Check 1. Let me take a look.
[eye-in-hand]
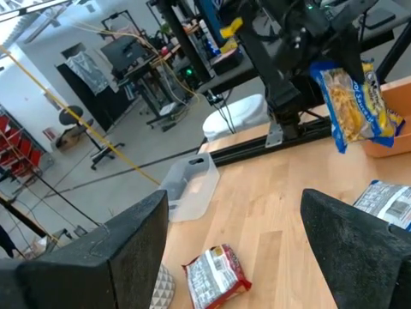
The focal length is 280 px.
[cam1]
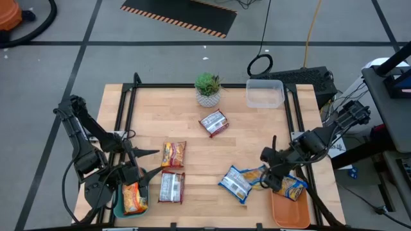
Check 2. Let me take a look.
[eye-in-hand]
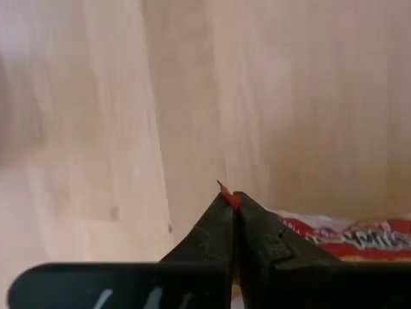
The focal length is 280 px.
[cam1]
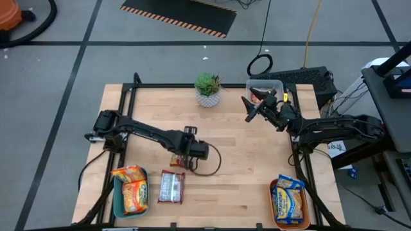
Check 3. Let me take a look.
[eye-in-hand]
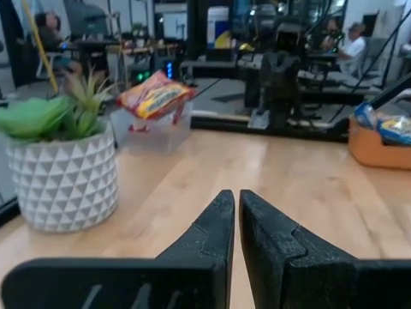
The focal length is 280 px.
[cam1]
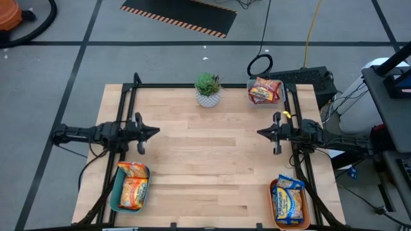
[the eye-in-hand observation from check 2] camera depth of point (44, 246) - 0.26m.
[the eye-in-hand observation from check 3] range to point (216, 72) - 1.14m.
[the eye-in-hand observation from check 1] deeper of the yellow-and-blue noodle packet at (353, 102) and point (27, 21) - Point (27, 21).
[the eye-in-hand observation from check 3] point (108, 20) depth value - 4.30m.
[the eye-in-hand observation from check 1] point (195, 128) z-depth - 3.85m.
